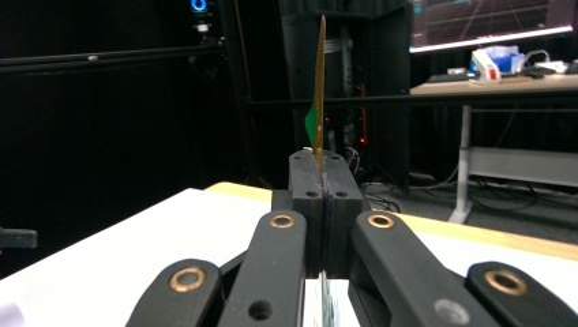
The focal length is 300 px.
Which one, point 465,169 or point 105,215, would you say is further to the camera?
point 465,169

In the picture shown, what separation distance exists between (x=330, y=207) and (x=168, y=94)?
1455 millimetres

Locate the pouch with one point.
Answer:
(318, 87)

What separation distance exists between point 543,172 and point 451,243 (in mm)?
1348

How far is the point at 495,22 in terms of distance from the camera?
150.6 centimetres

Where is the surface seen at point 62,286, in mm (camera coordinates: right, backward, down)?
(-349, -453, 191)

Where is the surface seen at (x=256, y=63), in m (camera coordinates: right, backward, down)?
(-0.165, -1.551, -0.524)

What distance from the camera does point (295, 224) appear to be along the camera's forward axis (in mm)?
72

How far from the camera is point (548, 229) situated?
1417 mm

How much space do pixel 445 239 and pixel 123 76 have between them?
1.30 metres

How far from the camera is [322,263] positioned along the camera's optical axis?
8.6 centimetres

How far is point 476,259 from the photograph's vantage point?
36.7 centimetres

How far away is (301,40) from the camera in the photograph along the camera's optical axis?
1577 mm

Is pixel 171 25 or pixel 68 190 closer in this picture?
pixel 68 190

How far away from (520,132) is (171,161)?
5.647ft

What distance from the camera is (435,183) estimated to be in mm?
1888

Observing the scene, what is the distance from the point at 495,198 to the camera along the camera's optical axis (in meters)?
1.73

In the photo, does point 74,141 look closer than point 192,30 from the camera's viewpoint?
Yes
